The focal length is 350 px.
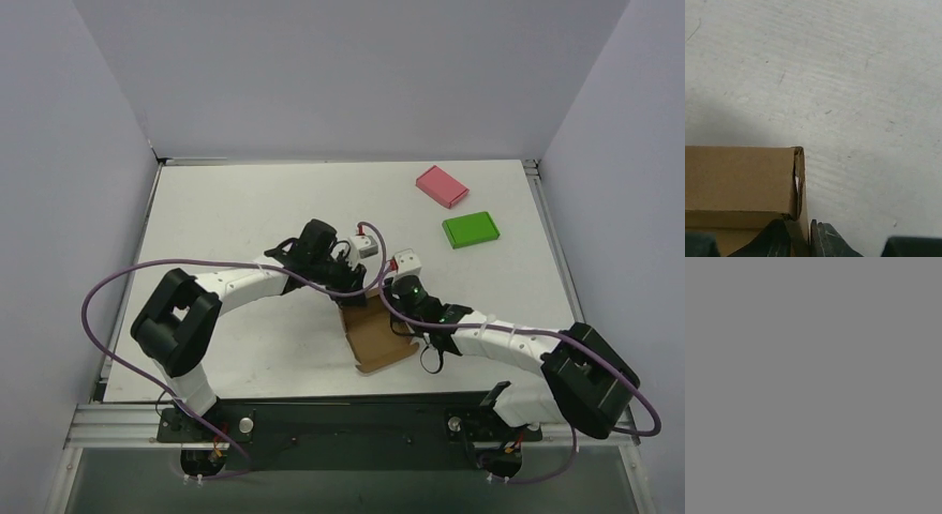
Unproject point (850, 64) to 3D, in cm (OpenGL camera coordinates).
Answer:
(2.2, 3.9, -21.4)

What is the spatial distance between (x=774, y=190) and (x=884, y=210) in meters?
0.100

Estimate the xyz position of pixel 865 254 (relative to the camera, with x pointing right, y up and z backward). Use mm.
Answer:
(26, -64, -189)

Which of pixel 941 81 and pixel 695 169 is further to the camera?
pixel 941 81

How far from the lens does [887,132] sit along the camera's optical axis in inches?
8.01

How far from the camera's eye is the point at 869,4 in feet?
0.733

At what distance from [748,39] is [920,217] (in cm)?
14.4

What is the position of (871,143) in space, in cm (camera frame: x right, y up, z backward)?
(3.3, -0.8, -20.2)

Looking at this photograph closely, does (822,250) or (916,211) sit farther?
(916,211)

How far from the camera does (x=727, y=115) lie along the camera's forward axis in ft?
0.678

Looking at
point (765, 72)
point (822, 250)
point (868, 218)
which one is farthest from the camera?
point (765, 72)

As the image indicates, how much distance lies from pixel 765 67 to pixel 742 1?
0.051 m

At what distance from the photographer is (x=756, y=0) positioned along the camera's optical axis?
225 millimetres

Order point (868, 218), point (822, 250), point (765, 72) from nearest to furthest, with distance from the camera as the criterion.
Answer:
point (822, 250)
point (868, 218)
point (765, 72)

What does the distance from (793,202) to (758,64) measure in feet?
0.404

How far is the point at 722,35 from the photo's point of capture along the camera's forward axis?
0.220m

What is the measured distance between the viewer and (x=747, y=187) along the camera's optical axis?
0.362 ft

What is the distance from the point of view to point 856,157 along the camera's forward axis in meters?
0.200

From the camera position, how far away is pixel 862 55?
21.5cm

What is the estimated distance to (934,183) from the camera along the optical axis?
196mm

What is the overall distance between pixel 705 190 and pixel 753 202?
0.63 inches

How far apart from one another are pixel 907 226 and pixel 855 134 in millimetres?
55

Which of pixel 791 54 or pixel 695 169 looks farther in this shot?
pixel 791 54
